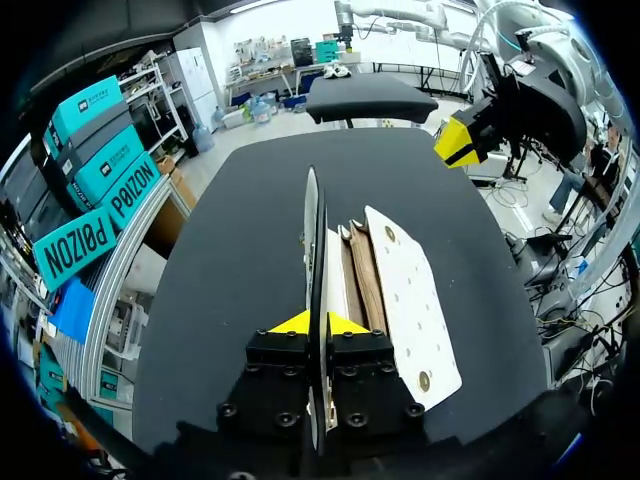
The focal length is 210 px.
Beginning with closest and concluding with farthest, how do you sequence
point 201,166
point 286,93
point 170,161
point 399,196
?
point 399,196, point 170,161, point 201,166, point 286,93

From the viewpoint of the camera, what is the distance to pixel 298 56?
123.69 inches

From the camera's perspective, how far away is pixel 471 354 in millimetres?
194

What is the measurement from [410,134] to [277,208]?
488mm

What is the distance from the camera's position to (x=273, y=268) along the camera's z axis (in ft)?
1.100

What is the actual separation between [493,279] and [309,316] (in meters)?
0.319

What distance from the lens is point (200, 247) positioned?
0.394m

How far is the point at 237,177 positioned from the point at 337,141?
31.1 centimetres

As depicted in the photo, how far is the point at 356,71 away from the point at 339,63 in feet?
1.275

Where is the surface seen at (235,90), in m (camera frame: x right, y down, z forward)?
(-1.896, -3.335, 3.659)

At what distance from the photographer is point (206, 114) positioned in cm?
330.0

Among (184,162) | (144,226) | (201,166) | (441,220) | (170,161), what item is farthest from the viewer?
(184,162)

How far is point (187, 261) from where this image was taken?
37.5 centimetres

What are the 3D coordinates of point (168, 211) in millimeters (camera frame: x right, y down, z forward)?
(-762, -134, 868)

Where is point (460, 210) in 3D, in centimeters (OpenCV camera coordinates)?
(27.9, -5.4, 35.0)

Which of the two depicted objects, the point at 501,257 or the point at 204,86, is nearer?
the point at 501,257

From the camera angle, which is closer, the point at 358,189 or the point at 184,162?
the point at 358,189

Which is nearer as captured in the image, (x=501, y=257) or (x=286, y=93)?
(x=501, y=257)

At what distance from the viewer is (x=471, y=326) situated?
0.718 ft

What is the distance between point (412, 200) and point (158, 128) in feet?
12.449

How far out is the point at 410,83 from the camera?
3.478 m

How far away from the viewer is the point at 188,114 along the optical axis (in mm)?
2891

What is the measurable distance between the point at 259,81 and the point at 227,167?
176.46 inches
